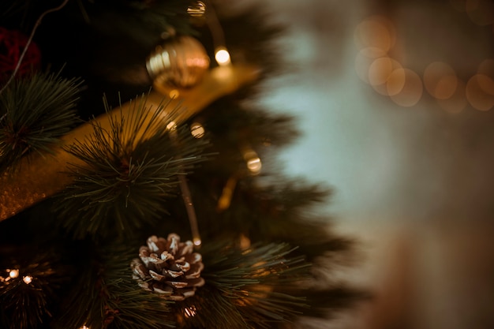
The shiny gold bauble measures 0.058 m across.
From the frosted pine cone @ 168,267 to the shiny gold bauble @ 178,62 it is 0.205 m.
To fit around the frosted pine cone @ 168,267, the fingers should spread 0.051 m.
